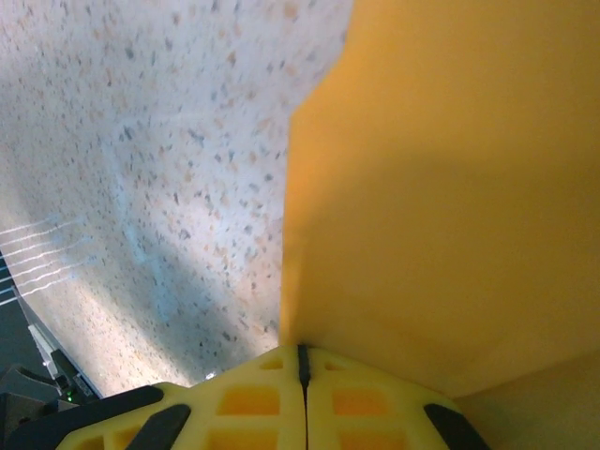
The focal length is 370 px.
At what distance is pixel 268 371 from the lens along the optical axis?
75mm

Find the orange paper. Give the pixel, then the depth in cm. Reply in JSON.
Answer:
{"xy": [450, 187], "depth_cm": 5.2}

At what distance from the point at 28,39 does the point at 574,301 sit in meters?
0.202

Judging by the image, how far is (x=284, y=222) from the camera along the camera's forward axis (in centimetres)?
8.2

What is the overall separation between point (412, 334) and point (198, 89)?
72 mm

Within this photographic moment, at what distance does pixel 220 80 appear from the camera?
80mm

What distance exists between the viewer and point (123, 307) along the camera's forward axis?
19.5cm

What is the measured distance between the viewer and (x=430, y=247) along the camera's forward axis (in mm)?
58

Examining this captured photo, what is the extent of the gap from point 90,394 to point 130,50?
40.3cm

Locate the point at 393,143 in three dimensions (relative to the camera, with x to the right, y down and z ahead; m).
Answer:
(0.014, -0.013, 0.056)

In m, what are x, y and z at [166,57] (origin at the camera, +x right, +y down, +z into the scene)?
(-0.034, -0.043, 0.091)

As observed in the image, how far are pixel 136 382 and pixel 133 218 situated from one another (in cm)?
14.7

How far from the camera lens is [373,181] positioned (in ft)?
0.198

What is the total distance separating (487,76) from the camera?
4.5 centimetres

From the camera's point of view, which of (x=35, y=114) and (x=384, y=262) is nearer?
(x=384, y=262)

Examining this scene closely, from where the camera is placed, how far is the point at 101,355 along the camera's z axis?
28.4cm

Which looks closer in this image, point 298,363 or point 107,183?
point 298,363

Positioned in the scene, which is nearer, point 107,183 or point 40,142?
point 107,183
